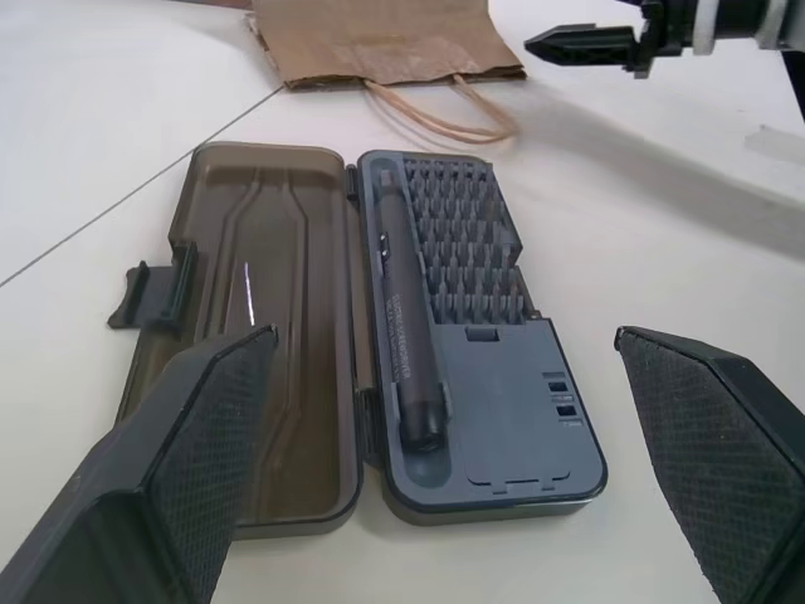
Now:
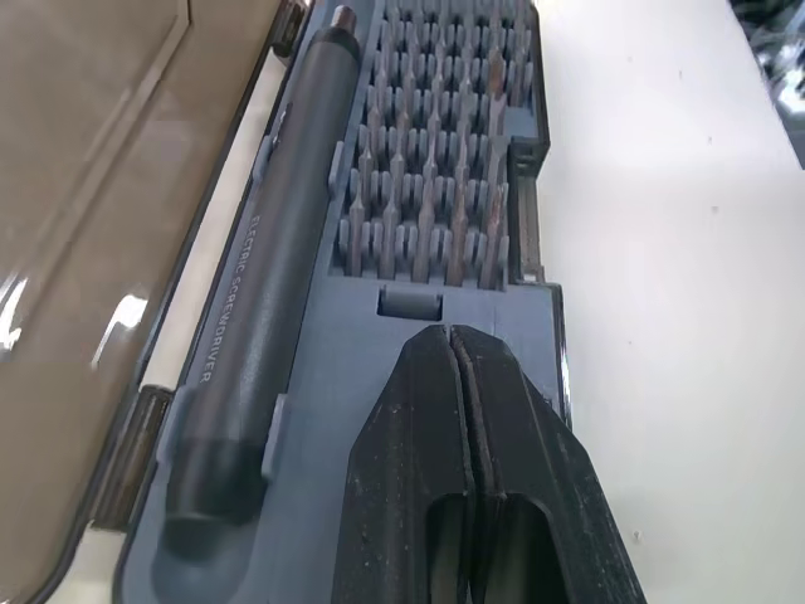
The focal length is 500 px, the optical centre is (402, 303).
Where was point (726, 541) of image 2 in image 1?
out of view
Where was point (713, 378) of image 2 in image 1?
out of view
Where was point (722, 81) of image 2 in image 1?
out of view
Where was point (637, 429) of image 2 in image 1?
out of view
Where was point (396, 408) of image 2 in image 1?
on the gripper
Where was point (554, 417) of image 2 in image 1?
on the gripper
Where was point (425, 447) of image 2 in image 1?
on the gripper
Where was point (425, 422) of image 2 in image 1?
on the gripper
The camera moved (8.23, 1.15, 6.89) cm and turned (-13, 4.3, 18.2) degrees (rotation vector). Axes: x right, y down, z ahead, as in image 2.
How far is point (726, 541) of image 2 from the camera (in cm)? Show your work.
Same point in image 1: out of view, so can't triangulate
Depth by eye ≈ 9.8 cm
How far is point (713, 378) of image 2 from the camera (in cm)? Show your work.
Same point in image 1: out of view, so can't triangulate
Depth by eye ≈ 11.5 cm
